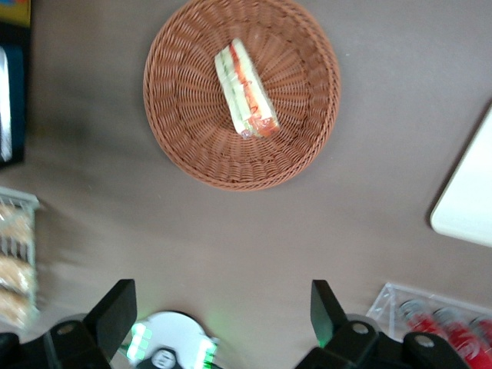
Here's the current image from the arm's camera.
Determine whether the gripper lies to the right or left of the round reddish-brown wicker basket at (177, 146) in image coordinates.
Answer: right
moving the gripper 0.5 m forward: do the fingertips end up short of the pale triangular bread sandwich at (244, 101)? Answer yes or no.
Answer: no
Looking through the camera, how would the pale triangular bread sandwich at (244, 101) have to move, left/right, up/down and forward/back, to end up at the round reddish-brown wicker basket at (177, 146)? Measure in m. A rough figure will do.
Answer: left by 0.11 m, down by 0.05 m, forward by 0.10 m
